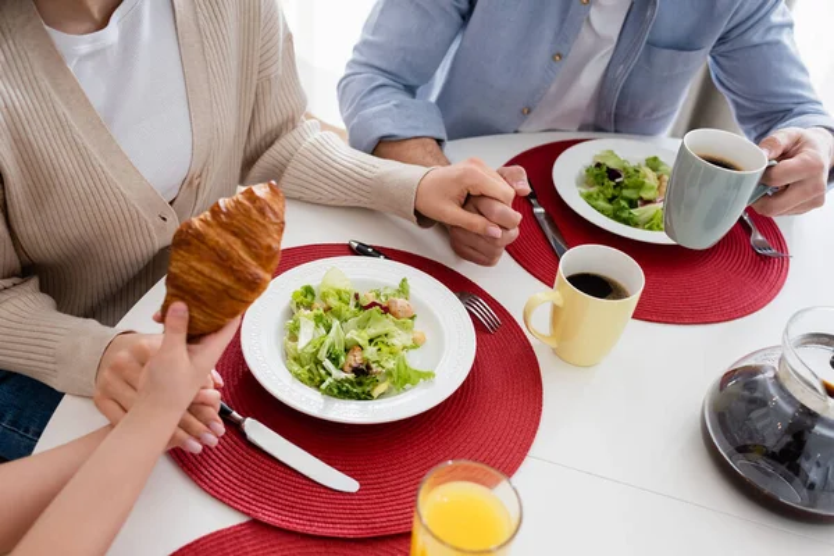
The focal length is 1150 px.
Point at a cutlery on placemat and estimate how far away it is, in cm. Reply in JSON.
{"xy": [463, 296], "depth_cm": 123.3}
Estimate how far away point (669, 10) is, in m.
1.563
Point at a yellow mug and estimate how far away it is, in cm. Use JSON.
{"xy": [585, 310], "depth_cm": 113.3}
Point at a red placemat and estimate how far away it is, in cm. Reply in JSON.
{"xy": [373, 448], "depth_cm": 107.2}
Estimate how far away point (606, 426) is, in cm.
111.9
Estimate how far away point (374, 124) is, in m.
1.486
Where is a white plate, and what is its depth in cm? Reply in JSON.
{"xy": [363, 277], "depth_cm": 123.1}
